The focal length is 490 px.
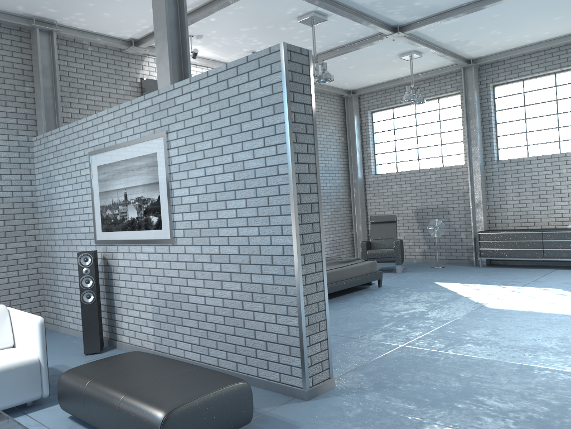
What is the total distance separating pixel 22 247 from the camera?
6.34 metres

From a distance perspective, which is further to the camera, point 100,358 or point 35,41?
point 35,41

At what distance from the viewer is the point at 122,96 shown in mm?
7462

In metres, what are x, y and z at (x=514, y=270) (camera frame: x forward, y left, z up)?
(8.80, -4.07, -0.99)

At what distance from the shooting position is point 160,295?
4.63 meters

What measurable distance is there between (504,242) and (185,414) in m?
7.87

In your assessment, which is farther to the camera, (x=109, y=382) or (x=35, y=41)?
(x=35, y=41)

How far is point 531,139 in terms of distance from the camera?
933cm

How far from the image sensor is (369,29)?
758 cm

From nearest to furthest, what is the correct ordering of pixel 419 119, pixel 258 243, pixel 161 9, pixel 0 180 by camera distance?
pixel 258 243, pixel 161 9, pixel 0 180, pixel 419 119

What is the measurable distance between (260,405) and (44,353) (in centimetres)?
167

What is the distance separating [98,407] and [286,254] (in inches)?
60.3

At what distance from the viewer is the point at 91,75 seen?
280 inches

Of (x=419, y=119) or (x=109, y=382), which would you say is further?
(x=419, y=119)

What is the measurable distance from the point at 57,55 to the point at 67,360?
394 centimetres

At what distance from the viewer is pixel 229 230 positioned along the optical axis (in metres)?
3.92

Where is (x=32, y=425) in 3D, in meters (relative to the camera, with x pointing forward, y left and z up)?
(3.35, 1.71, -1.42)

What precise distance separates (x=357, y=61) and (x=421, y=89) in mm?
2112

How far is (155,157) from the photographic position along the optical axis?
4.54 metres

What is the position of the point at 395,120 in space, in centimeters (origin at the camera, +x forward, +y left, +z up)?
(1125, -251, 212)

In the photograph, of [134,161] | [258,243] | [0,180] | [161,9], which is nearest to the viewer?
[258,243]

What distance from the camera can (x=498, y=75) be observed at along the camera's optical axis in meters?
9.48

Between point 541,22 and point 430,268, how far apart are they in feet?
15.3
